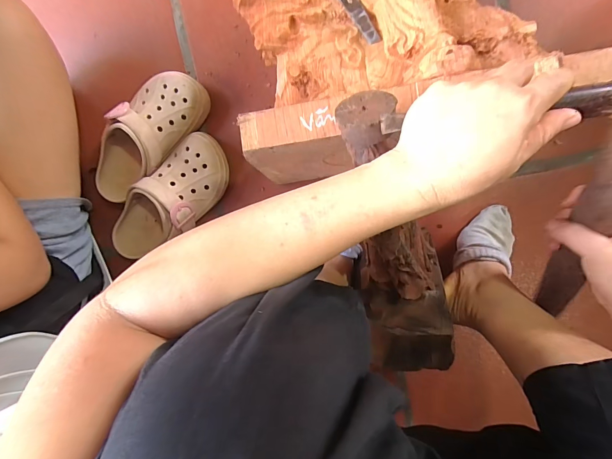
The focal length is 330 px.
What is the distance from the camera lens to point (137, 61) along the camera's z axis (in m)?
0.568

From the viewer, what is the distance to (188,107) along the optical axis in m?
0.519

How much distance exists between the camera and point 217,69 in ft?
1.814

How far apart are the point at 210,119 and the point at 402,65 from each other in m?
0.334

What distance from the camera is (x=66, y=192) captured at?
49.8 cm

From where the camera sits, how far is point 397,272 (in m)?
0.365

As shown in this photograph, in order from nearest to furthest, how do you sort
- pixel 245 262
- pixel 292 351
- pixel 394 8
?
1. pixel 292 351
2. pixel 245 262
3. pixel 394 8

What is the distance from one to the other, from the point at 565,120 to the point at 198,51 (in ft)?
1.775

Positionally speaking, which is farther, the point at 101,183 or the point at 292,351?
the point at 101,183

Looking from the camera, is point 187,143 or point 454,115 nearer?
point 454,115

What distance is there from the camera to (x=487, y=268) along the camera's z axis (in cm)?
43.5

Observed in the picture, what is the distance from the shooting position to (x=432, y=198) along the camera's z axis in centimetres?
22.2

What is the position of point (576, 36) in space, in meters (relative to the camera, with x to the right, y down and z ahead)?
(0.421, -0.301, 0.508)

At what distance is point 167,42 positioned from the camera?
1.835 feet

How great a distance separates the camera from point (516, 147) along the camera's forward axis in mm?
210

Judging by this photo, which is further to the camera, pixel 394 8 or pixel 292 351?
pixel 394 8

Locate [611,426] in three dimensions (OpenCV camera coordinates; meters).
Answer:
(0.209, 0.134, 0.223)

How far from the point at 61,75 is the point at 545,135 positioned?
612mm

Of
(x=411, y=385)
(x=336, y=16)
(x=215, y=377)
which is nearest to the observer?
(x=215, y=377)

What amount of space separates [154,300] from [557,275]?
1.371 feet

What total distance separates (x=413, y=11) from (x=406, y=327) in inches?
13.94

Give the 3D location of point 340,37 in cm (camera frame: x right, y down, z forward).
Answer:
(4.1, -22.6, 38.4)

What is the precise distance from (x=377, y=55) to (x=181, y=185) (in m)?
0.342
